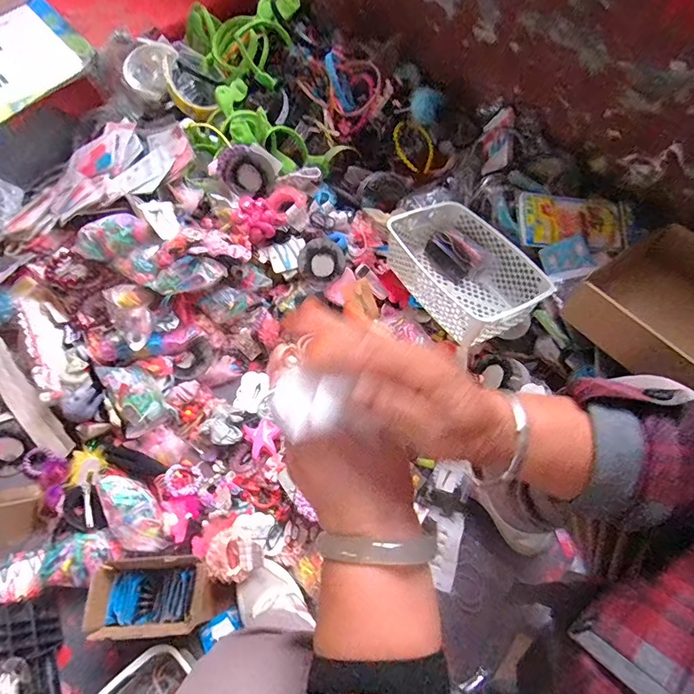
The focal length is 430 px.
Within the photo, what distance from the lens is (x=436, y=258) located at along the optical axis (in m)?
0.914

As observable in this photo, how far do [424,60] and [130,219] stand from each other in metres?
0.899

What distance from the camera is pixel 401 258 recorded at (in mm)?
846

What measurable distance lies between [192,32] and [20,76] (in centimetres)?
44.1

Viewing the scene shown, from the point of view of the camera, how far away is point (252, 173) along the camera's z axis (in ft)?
2.767

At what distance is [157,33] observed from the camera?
3.427 ft

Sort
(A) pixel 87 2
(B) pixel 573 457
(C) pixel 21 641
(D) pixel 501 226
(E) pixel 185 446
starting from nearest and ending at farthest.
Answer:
1. (B) pixel 573 457
2. (C) pixel 21 641
3. (E) pixel 185 446
4. (D) pixel 501 226
5. (A) pixel 87 2

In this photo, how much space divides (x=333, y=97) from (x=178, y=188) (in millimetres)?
418

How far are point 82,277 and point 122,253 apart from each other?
98mm

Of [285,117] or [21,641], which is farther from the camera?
[285,117]

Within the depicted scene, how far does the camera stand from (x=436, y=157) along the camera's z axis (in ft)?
3.664

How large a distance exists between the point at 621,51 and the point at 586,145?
194mm

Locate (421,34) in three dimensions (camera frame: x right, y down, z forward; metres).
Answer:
(0.195, -0.813, 1.116)

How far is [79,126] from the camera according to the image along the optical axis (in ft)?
3.376

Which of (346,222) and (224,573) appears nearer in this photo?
(224,573)

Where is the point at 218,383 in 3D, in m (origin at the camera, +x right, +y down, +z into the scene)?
(-0.254, 0.073, 0.844)

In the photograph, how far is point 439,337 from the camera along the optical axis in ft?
2.756

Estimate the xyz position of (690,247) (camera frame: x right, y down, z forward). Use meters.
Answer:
(0.642, -0.186, 0.802)

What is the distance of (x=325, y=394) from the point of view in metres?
0.234

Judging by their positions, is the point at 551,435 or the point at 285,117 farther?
the point at 285,117

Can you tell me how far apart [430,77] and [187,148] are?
2.355 feet

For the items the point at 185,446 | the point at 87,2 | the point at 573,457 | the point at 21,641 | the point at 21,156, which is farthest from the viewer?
the point at 87,2

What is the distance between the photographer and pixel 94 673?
0.670 meters
